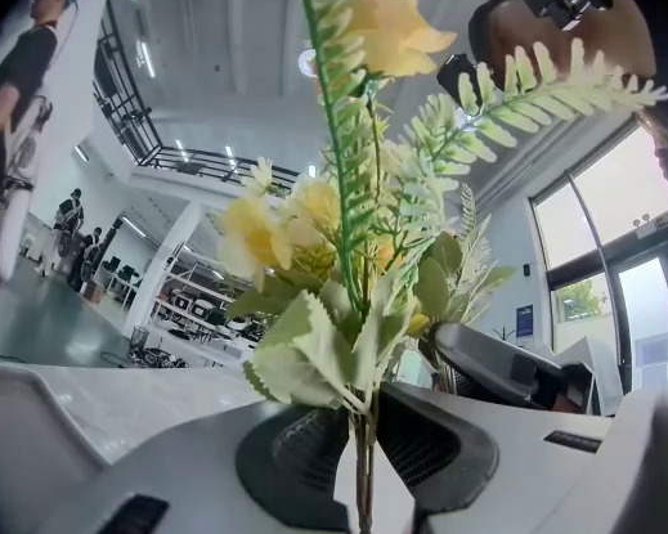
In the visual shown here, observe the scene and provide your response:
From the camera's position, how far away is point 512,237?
2.571 meters

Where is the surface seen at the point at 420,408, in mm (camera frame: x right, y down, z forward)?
(48, 81, 86)

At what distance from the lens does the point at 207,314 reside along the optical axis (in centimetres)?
232.8

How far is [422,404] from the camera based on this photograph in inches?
3.46

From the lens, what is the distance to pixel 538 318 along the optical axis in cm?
167.7

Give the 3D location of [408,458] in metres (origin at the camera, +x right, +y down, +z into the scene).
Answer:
(0.044, 0.121, 0.082)

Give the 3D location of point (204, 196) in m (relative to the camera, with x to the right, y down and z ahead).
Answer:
(-2.122, -1.178, 2.878)

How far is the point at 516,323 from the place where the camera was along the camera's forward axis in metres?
1.983

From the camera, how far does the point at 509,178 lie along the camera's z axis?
264.7 cm

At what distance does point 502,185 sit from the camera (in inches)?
110.52

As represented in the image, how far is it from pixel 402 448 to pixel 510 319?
3329 mm

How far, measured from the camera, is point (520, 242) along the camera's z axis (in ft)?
7.778

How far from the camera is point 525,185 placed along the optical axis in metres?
2.507
